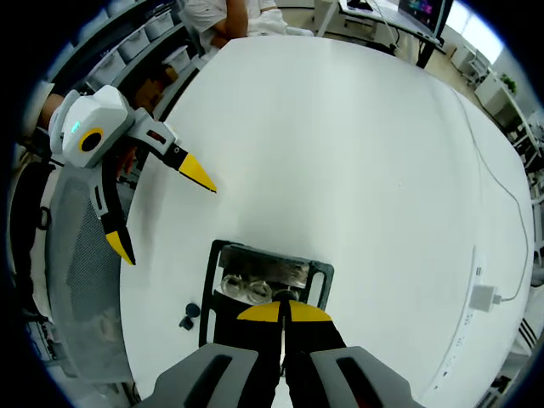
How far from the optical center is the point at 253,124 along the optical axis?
22.7 centimetres

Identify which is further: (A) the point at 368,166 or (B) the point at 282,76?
(B) the point at 282,76

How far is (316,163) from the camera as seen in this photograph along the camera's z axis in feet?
0.68

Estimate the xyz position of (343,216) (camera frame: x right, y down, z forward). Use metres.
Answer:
(0.069, 0.000, 0.193)

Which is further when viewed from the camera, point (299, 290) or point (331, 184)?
point (331, 184)

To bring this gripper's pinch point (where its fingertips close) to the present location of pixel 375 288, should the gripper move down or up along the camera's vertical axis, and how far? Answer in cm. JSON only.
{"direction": "down", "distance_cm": 2.1}

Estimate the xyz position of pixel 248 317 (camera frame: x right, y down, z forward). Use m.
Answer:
(-0.017, 0.053, 0.082)

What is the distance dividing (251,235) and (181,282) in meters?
0.11

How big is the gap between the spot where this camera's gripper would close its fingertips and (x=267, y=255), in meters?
0.04

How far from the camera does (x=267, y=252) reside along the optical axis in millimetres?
182

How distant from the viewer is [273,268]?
0.15 meters

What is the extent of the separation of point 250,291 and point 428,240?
0.731 ft

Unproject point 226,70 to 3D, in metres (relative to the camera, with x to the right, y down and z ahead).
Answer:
(-0.112, -0.295, 0.265)

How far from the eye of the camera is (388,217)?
18.7cm

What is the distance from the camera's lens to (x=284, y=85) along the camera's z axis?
240 mm

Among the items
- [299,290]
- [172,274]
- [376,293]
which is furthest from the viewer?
[172,274]

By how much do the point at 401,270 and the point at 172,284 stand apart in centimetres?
28.8

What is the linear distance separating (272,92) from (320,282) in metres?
0.28

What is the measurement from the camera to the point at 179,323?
0.17m

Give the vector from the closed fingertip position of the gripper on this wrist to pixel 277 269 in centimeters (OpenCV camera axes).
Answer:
(-0.7, -1.7, 2.1)

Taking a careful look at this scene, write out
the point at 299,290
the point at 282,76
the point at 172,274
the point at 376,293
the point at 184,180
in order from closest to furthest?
the point at 299,290
the point at 376,293
the point at 172,274
the point at 184,180
the point at 282,76

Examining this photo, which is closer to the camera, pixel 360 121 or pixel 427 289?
pixel 427 289

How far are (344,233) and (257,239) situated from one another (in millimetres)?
97

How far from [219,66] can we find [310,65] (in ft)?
0.64

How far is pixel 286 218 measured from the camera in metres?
0.20

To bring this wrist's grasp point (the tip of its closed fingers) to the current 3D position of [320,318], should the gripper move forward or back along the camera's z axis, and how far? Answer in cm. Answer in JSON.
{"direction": "back", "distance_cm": 4.3}

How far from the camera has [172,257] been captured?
0.658 feet
